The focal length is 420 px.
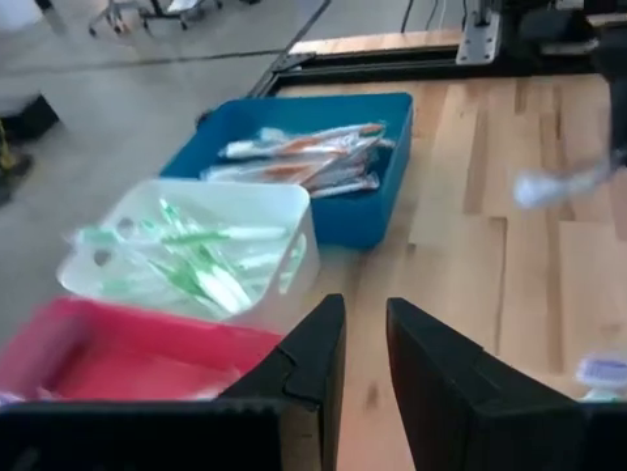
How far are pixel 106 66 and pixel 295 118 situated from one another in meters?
3.76

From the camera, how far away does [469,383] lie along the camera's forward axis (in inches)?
2.45

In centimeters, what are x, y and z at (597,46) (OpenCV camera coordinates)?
(18.9, -12.5, 27.3)

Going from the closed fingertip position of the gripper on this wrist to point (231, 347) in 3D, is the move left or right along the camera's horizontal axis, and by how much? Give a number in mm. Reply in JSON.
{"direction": "left", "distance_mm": 74}

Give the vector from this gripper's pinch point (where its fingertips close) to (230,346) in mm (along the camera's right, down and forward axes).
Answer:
(-75, 62, 206)

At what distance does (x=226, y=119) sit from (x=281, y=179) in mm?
144

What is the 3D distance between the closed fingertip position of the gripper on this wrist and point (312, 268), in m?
0.28

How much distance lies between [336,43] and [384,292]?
560 mm

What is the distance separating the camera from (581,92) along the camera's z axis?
50.5cm

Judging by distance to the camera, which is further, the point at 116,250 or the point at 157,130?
the point at 157,130

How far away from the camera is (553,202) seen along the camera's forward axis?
1.296 ft

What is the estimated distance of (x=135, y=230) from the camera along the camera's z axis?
416 millimetres

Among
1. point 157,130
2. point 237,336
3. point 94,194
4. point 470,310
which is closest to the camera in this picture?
point 237,336

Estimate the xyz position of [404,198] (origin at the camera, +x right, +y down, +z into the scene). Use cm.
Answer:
(9.7, -4.0, 44.9)

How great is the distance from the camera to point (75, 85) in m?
3.48

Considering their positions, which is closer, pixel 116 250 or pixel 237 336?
pixel 237 336

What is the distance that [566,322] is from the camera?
31.0 cm

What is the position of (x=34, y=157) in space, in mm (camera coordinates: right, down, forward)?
(-1768, -493, 2718)

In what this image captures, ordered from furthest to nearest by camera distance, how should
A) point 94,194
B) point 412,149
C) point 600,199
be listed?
point 94,194
point 412,149
point 600,199

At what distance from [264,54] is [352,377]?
10.163 feet

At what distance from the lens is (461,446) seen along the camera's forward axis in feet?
0.20

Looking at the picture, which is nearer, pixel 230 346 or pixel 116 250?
pixel 230 346

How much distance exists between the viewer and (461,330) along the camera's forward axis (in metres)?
0.33

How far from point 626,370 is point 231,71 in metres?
3.06

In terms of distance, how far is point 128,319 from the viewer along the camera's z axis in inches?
13.55

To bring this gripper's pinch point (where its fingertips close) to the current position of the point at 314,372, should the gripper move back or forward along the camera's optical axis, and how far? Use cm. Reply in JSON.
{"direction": "back", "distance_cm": 4.3}

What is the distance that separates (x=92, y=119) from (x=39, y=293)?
1.56 m
